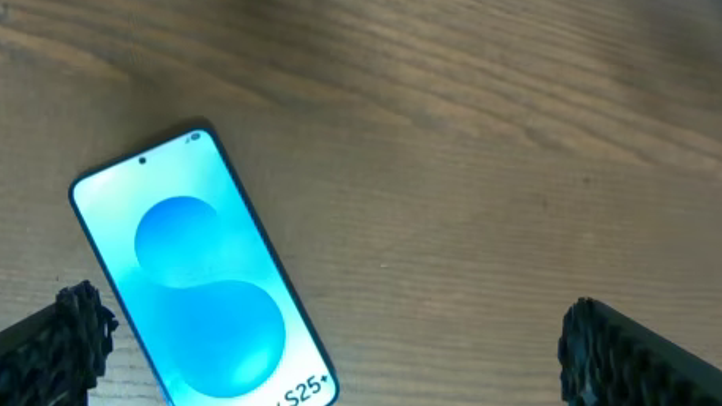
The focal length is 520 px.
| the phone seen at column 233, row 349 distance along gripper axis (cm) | 11.0 |
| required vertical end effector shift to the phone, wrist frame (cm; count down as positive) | 12.7 |
